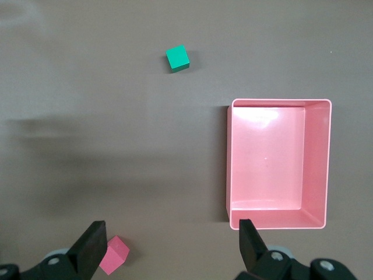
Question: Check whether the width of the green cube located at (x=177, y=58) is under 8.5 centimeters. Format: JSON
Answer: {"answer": true}

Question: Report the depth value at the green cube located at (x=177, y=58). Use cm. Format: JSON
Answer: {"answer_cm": 57.8}

